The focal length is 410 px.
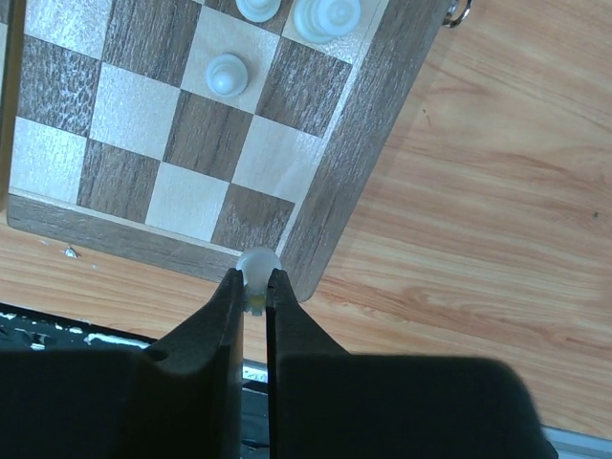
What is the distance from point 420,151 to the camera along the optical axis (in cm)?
20.5

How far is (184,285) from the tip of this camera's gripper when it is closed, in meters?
0.09

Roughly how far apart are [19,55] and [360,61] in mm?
127

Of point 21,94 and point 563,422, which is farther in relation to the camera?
point 563,422

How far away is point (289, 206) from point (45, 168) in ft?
0.34

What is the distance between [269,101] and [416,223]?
106mm

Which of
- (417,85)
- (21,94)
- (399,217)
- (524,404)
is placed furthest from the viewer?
(399,217)

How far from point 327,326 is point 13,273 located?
0.583 ft

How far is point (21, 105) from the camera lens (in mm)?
149

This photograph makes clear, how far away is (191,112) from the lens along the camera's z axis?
15.9 cm

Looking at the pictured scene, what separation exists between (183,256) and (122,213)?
33 millimetres

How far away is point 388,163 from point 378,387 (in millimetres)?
183

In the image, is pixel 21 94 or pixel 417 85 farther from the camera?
pixel 417 85

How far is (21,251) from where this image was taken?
205 mm

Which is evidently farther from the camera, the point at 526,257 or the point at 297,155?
the point at 526,257

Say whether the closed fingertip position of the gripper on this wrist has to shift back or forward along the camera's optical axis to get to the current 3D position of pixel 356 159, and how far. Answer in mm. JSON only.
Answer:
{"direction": "forward", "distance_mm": 29}

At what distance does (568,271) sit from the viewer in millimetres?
248

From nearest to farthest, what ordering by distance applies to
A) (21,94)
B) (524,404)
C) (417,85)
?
(524,404)
(21,94)
(417,85)

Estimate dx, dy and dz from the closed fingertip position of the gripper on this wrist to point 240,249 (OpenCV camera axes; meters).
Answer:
(-0.014, -0.010, 0.041)

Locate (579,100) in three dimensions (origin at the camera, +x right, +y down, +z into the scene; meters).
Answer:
(0.129, -0.061, 0.202)

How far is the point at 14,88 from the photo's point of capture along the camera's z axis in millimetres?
147

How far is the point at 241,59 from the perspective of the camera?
153 millimetres

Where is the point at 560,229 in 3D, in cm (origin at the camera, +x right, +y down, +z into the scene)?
(13.9, 0.0, 23.4)

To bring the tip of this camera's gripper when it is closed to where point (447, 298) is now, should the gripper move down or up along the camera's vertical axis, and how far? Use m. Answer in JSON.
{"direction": "down", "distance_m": 0.022}

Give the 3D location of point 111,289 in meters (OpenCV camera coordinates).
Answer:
(-0.108, 0.033, 0.221)

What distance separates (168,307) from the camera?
0.23m

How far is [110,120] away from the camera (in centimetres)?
15.6
